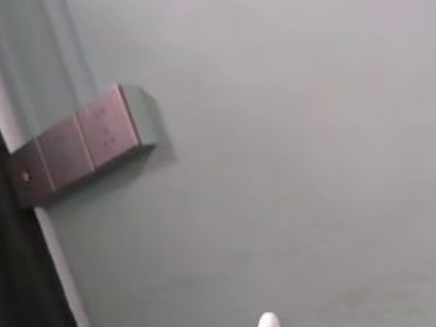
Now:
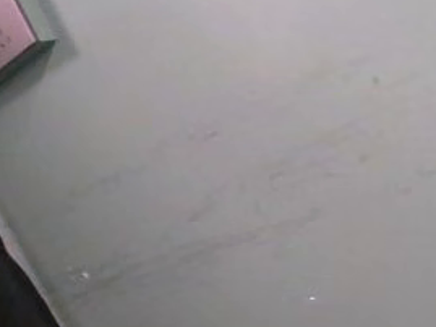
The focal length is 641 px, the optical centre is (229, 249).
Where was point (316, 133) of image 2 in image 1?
[401, 266]
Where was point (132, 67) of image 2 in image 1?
[225, 178]
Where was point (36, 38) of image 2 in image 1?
[139, 140]
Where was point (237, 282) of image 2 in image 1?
out of view
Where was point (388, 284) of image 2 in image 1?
out of view
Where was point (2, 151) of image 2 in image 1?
[90, 239]
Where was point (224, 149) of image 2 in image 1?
[306, 269]
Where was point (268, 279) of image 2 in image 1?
out of view
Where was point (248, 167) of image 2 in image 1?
[328, 289]
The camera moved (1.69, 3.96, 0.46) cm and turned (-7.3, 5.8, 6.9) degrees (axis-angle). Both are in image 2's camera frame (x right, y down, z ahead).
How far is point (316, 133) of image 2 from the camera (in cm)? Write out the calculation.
In image 1: (401, 266)
Lens distortion: small
Corrected for the turn = (401, 266) rotated by (7.3, -5.8, -6.9) degrees = (330, 168)
Shift in y = 168 - 133 = 35 px
Pixels from centre = 168 - 249 = -81 px
Depth = (focal length * move down - pixels from centre * move ahead) / shift = (641 * 3.96 - (-81) * 0.46) / 35 = (2538.36 - (-37.26)) / 35 = 2575.62 / 35 = 73.6 cm
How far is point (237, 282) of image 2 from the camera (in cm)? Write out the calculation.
In image 1: out of view, so can't triangulate
Depth ≈ 85.6 cm
